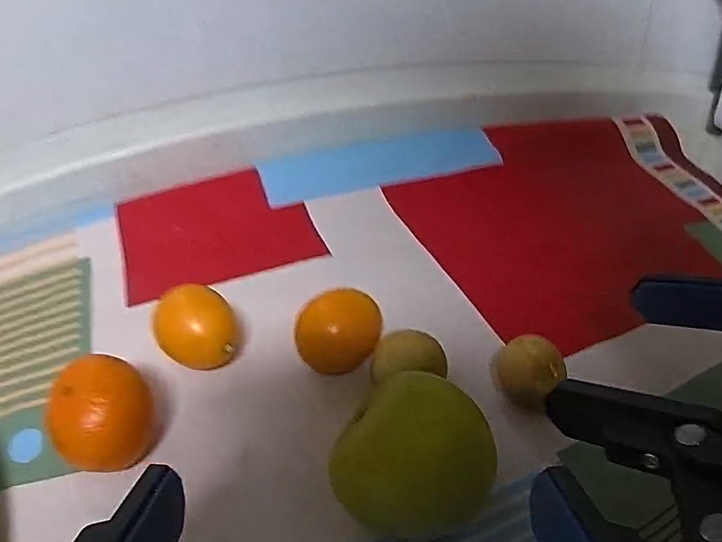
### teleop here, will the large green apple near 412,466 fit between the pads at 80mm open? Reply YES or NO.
YES.

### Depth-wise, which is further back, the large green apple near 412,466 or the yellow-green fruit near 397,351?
The yellow-green fruit.

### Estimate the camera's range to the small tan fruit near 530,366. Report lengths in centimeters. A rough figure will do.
18cm.

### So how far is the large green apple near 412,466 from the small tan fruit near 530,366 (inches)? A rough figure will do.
3in.

